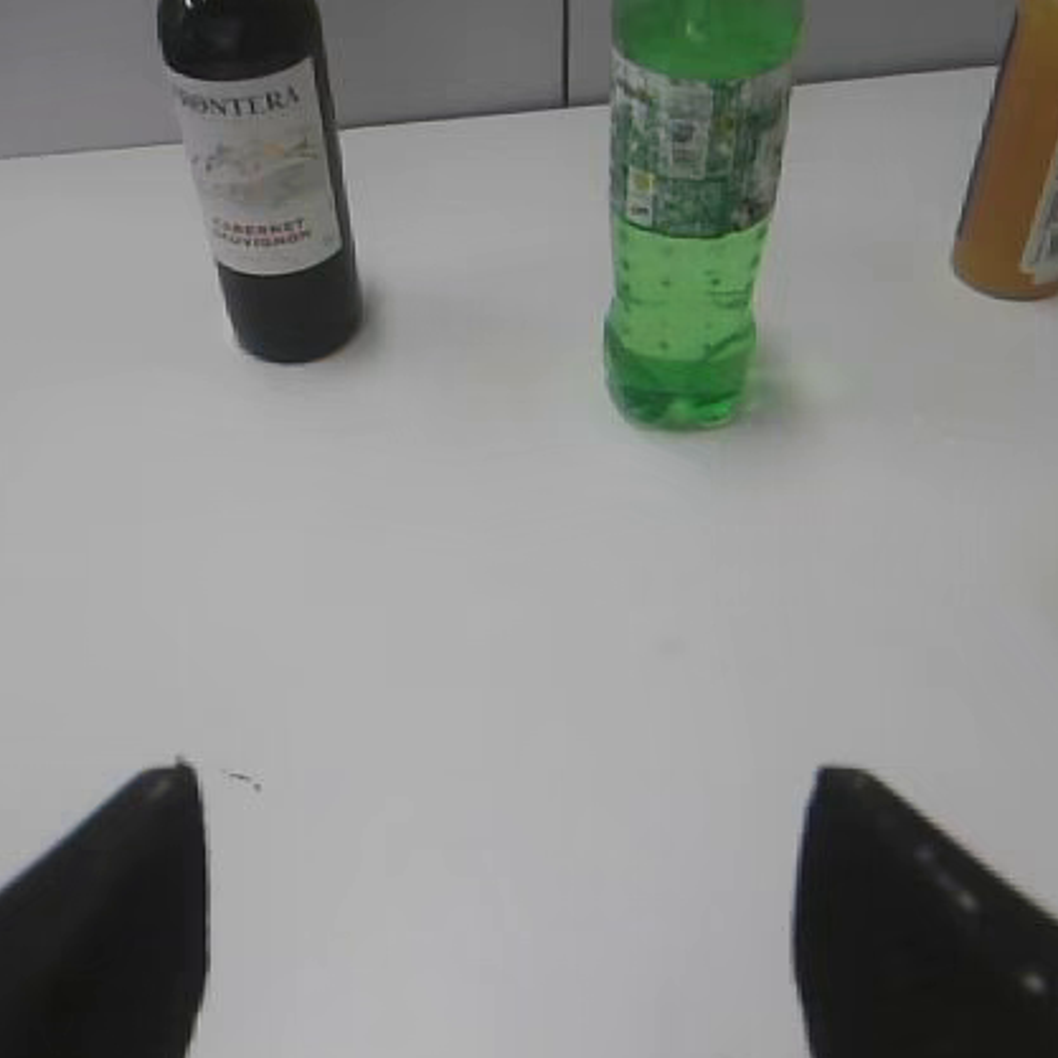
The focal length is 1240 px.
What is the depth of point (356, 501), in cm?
46.4
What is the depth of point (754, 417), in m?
0.489
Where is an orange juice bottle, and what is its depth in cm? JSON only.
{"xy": [1051, 135], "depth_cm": 47.3}
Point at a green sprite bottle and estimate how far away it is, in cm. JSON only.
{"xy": [693, 211], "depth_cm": 40.6}
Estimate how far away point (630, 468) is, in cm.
47.2
